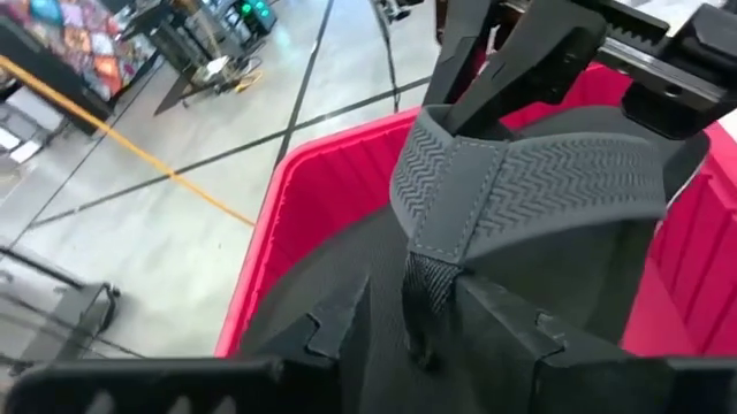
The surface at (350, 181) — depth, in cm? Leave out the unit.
53.2
